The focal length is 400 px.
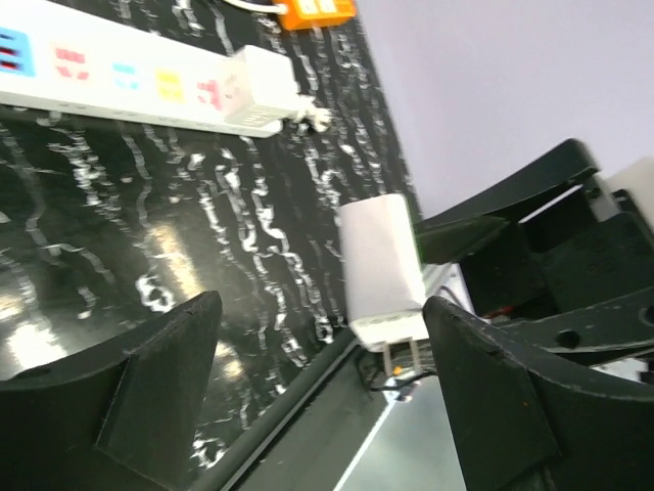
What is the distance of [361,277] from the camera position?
0.539 ft

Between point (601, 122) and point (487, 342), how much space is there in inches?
27.77

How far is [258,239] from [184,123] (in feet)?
0.50

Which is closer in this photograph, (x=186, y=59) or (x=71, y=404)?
(x=71, y=404)

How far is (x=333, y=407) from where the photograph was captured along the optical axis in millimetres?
544

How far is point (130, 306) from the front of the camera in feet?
1.17

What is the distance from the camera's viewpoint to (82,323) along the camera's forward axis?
1.070ft

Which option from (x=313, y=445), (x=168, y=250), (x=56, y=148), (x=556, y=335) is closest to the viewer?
(x=556, y=335)

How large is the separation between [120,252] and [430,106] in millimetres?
630

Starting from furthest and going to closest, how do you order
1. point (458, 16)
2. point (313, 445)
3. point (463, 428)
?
point (458, 16)
point (313, 445)
point (463, 428)

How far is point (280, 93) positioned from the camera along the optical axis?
1.346 ft

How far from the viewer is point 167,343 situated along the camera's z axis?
0.10 meters

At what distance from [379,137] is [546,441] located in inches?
27.55

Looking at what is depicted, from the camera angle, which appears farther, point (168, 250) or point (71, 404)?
point (168, 250)

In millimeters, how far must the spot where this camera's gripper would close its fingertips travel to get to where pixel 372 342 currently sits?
49

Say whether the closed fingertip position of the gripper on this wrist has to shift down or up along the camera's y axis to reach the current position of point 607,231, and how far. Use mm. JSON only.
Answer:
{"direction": "up", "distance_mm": 28}

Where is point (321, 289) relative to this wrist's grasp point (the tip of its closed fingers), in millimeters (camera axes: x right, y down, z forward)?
(-8, 37, 408)

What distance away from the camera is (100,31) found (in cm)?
33.5

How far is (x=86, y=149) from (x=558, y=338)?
0.38 m

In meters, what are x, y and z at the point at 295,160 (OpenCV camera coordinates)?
(-0.045, -0.122, 0.547)

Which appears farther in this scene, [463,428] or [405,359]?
[405,359]

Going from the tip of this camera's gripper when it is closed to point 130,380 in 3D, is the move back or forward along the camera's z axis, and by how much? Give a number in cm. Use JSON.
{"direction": "back", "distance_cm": 7.1}

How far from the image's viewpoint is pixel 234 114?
1.357 feet

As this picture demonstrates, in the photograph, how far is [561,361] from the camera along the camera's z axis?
85mm

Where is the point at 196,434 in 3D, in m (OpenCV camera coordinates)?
(-0.130, 0.183, 0.391)

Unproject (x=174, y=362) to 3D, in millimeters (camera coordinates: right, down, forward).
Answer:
(-39, 29, 101)

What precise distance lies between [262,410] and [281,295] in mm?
136
